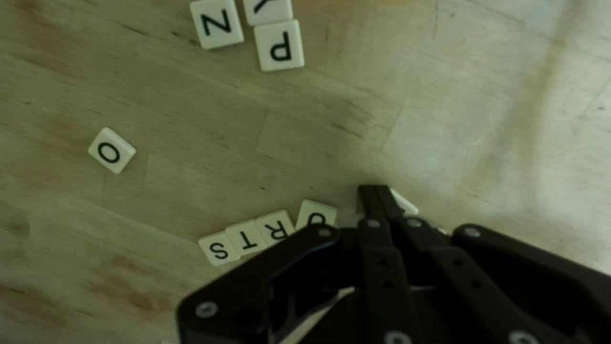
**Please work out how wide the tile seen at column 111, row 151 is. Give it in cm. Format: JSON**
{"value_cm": 2.0}

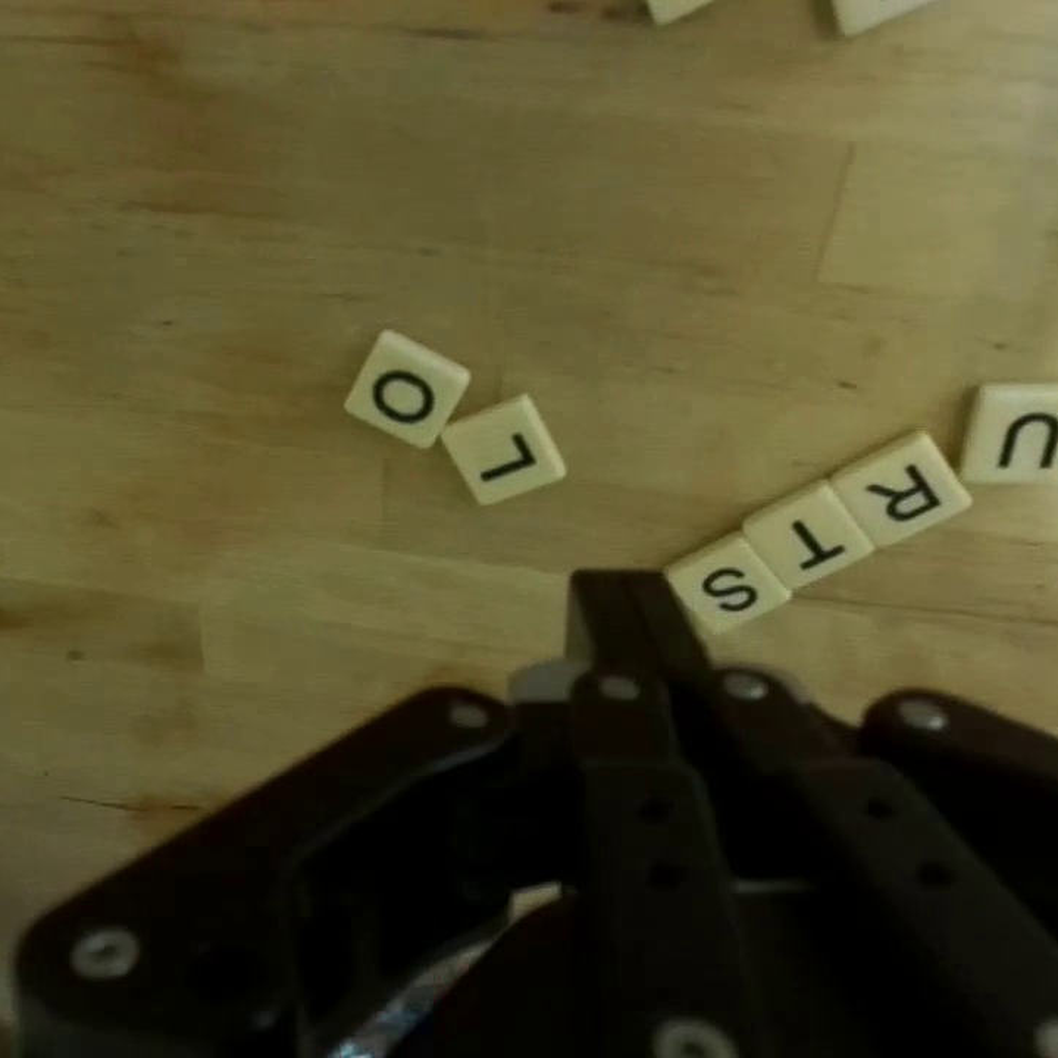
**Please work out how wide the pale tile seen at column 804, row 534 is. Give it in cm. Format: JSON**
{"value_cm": 1.8}

